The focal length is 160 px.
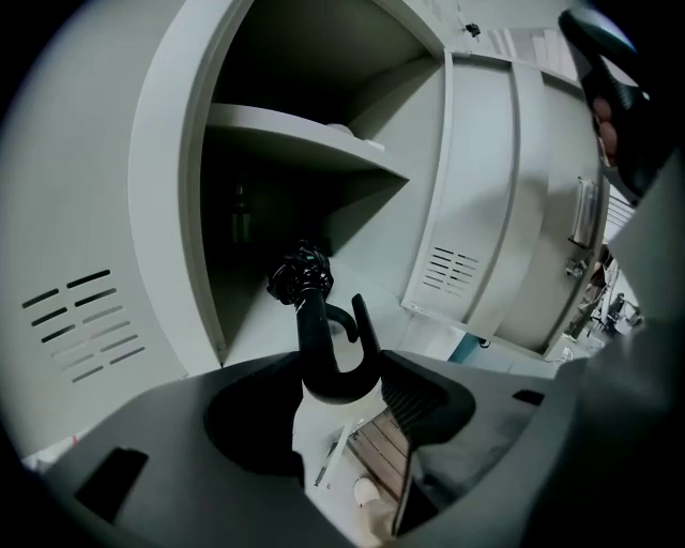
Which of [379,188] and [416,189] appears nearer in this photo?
[416,189]

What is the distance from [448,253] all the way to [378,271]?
5.38 inches

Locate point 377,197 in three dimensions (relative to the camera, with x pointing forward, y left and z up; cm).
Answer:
(29.2, -6.8, 14.9)

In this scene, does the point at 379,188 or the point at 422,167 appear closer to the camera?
the point at 422,167

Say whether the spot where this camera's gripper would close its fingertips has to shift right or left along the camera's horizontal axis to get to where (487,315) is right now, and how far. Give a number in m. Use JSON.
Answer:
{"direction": "right", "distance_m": 0.204}

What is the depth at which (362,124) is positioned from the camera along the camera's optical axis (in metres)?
0.275

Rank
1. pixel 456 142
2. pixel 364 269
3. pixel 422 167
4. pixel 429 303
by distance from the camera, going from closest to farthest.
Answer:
pixel 456 142 → pixel 422 167 → pixel 429 303 → pixel 364 269

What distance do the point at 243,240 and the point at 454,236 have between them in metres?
0.436

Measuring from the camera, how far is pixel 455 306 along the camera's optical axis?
22.1cm

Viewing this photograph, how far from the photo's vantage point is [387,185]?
26.6 cm

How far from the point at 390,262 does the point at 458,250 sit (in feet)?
0.391

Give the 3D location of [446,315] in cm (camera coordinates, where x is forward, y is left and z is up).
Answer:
(23.3, -17.0, -6.7)

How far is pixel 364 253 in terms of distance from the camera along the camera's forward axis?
13.50 inches

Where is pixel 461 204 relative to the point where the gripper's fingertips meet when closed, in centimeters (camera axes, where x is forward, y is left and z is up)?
(7.3, -15.7, 14.9)

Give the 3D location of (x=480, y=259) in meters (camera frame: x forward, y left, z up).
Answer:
(0.185, -0.192, 0.020)

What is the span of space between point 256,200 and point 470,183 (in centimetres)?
47.8

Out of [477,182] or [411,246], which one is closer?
[477,182]

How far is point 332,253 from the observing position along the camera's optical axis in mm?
443

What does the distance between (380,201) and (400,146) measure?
4.17 inches

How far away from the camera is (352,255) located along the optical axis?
0.374 m

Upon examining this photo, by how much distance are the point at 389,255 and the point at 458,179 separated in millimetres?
167

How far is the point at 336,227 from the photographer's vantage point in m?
0.416

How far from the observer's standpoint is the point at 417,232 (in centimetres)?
23.6

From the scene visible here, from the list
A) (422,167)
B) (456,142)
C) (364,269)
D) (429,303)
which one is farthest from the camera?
(364,269)

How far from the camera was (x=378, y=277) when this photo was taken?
31.7 centimetres

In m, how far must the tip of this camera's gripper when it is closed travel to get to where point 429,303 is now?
0.194
